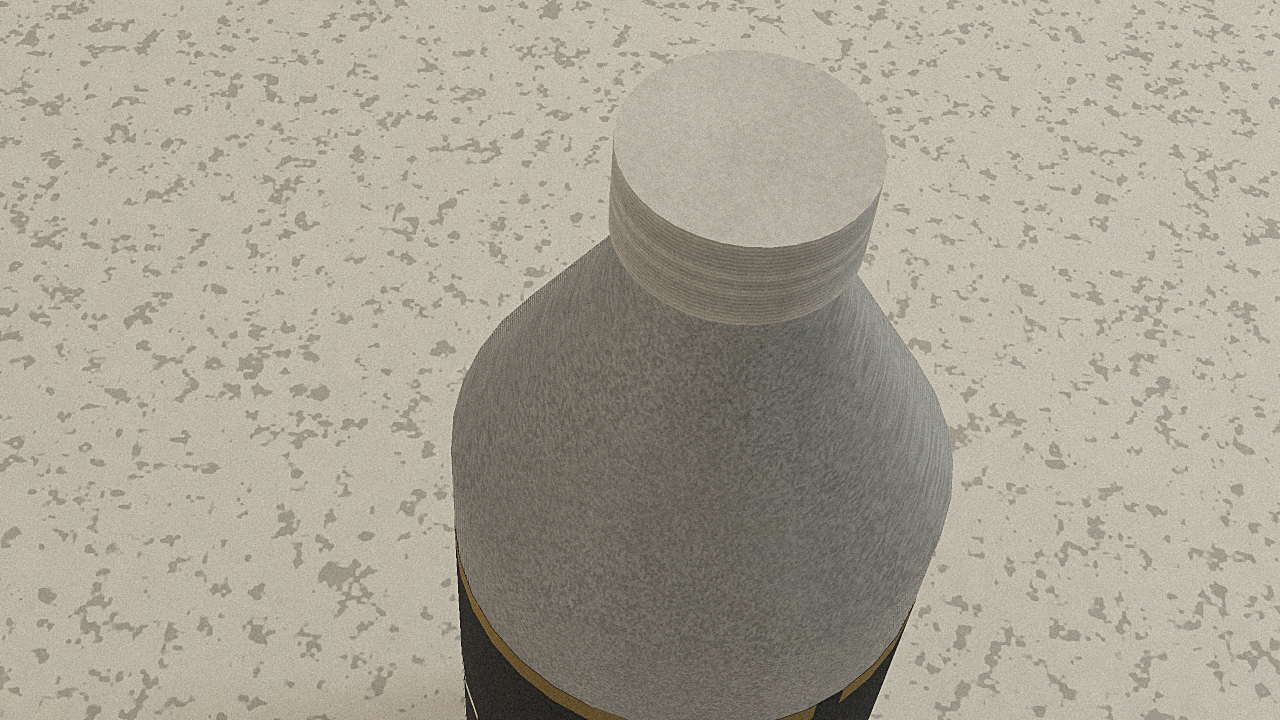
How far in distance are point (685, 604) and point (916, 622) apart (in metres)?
0.168

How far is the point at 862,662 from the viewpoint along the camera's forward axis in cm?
22.0

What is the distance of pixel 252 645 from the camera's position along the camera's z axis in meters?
0.343

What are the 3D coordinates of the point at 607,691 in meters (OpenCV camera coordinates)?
(-0.004, 0.043, 0.214)

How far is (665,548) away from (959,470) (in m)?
0.197

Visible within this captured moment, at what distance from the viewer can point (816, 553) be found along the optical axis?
20.0cm

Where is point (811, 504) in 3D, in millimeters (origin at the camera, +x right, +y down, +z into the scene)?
(21, 17, 197)

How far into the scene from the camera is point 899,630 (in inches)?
8.98

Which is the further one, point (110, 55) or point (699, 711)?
point (110, 55)

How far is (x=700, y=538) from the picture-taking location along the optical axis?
0.196 meters

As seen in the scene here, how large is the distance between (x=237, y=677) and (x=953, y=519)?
0.161 meters

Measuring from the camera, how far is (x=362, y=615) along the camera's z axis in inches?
13.75

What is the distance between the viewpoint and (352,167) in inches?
16.83

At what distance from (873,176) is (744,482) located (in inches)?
1.58

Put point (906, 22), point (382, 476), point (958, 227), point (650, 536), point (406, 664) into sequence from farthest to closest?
point (906, 22) → point (958, 227) → point (382, 476) → point (406, 664) → point (650, 536)

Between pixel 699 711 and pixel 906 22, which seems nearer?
pixel 699 711

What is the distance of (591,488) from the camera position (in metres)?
0.198
